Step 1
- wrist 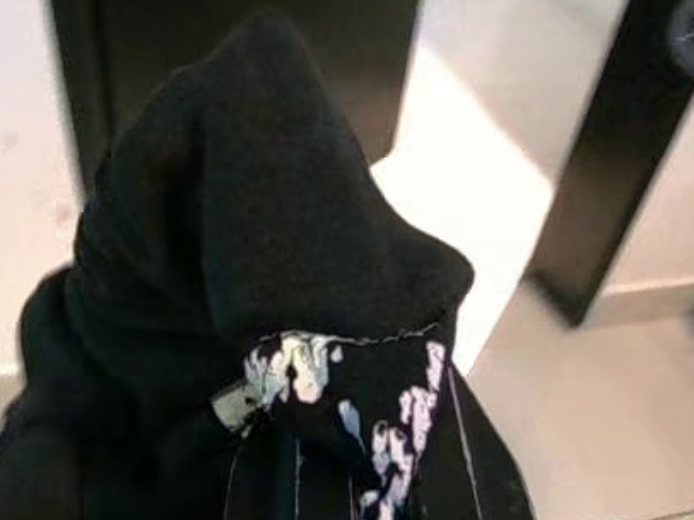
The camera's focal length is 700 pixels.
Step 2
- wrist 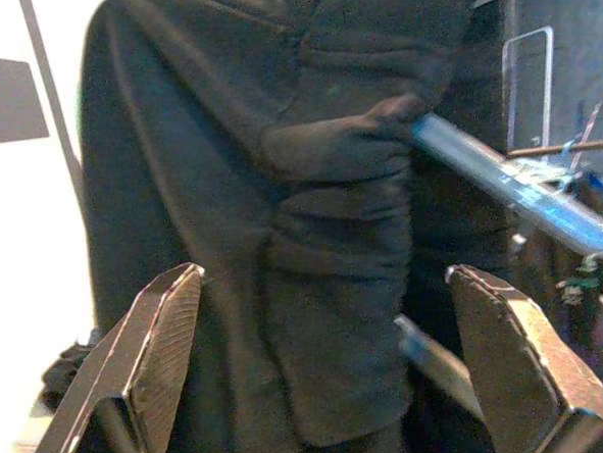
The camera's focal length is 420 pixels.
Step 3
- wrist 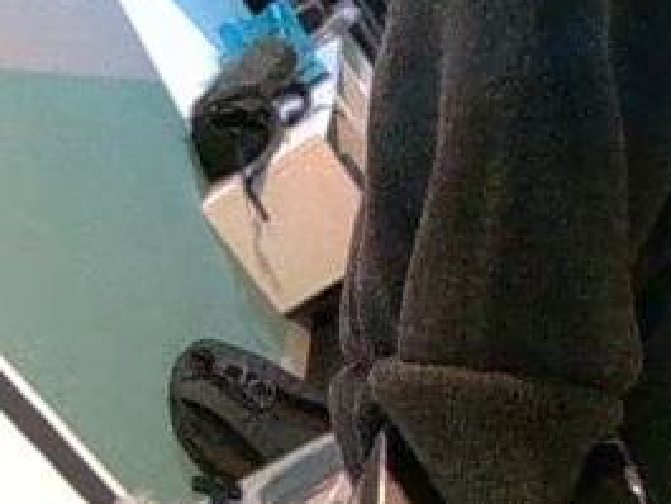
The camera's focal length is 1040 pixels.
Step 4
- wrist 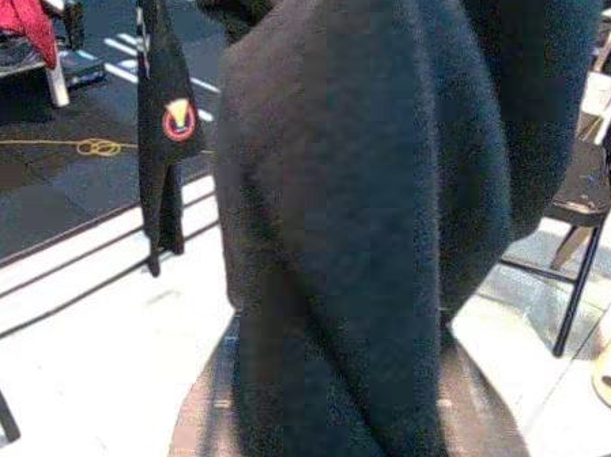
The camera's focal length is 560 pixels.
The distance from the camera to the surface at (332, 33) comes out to 0.064 meters.
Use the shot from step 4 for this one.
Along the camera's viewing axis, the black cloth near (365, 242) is 0.060 meters out.
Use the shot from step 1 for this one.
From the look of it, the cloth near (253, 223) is 0.078 meters from the camera.
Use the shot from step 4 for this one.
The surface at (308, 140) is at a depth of 0.063 meters.
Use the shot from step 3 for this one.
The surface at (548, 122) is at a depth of 0.076 meters.
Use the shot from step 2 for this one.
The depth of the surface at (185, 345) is 0.091 meters.
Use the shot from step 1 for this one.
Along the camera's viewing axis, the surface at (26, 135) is 0.676 meters out.
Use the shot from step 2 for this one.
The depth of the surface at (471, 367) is 0.095 meters.
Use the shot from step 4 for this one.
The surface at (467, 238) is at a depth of 0.077 meters.
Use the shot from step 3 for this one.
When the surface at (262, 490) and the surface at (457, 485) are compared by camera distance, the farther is the surface at (262, 490).
